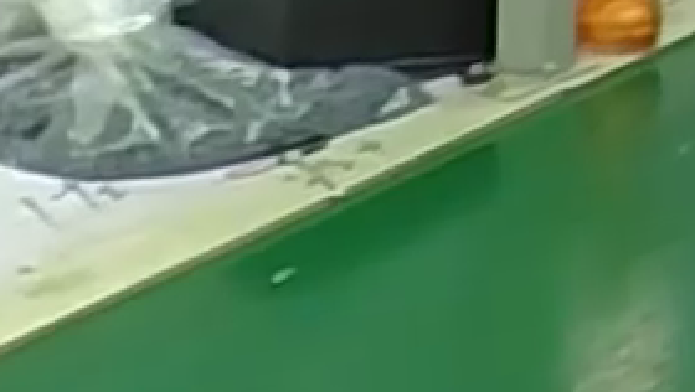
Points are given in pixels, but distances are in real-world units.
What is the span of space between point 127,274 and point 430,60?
336 millimetres

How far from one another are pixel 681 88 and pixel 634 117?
0.38 metres

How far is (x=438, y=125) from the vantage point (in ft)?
3.48

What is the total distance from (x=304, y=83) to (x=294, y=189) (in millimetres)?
117

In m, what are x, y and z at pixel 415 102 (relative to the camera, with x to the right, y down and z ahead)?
(0.043, -0.059, 1.086)

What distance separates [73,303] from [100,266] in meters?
0.04

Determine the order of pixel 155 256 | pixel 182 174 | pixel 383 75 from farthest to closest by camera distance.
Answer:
pixel 383 75
pixel 182 174
pixel 155 256

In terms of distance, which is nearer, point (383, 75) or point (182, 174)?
point (182, 174)

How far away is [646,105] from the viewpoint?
123.3 cm

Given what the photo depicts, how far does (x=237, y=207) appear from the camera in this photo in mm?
946

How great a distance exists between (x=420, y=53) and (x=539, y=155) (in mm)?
110

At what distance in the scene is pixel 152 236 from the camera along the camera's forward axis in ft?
2.98

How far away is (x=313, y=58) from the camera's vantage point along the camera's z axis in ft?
3.52

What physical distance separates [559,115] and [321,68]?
0.22 meters

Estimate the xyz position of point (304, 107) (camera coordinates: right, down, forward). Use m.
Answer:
(-0.026, -0.053, 1.036)

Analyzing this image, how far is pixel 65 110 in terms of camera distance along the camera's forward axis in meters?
1.01

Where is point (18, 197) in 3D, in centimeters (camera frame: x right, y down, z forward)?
(-18.2, 0.0, 96.8)

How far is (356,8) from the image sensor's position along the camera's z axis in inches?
41.75

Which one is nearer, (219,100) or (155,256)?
(155,256)

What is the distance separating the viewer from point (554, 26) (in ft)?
3.73

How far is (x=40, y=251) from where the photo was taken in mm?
899

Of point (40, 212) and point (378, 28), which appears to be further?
point (378, 28)

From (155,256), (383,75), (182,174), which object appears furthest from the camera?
(383,75)
